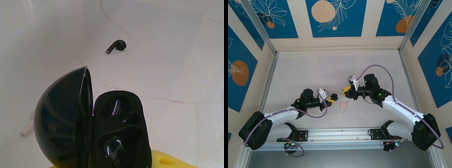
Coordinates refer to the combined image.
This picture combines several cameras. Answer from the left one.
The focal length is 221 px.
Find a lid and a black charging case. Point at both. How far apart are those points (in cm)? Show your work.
Lid: at (63, 123), depth ≈ 6.8 cm
Black charging case: at (118, 155), depth ≈ 7.6 cm
Offset in the image plane ≈ 2.1 cm
Depth offset = 7.6 - 6.8 = 0.8 cm
Straight-line distance = √(offset in the image plane² + depth offset²) = √(2.1² + 0.8²) = 2.2 cm
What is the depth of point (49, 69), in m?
0.29
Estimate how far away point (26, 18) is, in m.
0.36
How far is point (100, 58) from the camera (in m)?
0.32
